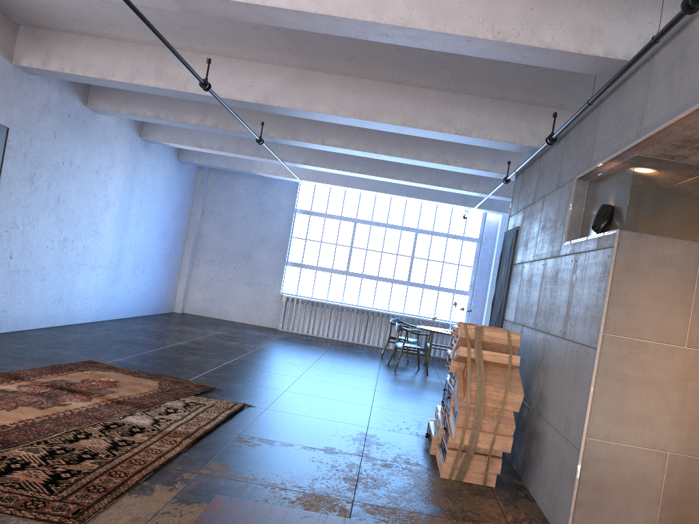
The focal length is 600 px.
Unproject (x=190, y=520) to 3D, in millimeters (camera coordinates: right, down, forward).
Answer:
(-1064, 1410, 3477)

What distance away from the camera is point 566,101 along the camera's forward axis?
702 cm

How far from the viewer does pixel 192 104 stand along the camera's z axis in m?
9.34

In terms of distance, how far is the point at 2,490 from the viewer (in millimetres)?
3423

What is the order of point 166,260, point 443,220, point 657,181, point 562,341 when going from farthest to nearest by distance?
point 443,220 > point 166,260 > point 562,341 > point 657,181

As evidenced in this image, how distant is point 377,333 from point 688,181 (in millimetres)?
10705

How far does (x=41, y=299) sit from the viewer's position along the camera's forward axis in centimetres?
906

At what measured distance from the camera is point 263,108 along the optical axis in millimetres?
7649

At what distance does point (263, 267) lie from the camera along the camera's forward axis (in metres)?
14.9

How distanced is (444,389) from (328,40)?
382 cm

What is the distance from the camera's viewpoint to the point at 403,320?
14.6m

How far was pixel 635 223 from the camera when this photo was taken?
166 inches

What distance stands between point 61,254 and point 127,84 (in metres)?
3.23

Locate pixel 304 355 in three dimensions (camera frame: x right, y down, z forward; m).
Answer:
(-1.29, 1.46, 10.94)

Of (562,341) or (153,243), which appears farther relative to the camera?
(153,243)

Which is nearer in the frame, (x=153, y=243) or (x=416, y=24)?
(x=416, y=24)

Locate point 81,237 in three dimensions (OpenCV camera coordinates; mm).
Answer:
(-4810, -613, 9899)

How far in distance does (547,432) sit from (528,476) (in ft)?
1.88

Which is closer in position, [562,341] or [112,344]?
[562,341]

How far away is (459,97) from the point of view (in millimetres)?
7376

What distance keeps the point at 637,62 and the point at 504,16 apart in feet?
3.35

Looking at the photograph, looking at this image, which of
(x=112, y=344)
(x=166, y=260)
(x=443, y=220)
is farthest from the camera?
(x=443, y=220)

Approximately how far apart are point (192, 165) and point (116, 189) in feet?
11.9
